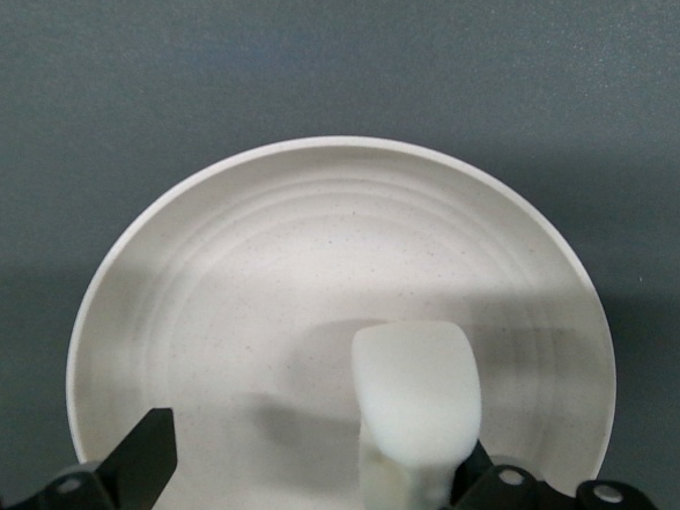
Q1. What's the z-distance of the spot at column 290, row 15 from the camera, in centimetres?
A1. 15.8 centimetres

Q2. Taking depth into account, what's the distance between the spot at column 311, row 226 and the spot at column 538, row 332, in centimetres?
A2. 9.5 centimetres

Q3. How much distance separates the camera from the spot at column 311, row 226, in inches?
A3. 6.7 inches

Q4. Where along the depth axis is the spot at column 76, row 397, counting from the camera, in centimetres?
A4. 16.0 centimetres

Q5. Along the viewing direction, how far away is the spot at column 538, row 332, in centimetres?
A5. 17.0 centimetres

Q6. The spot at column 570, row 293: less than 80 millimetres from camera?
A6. no

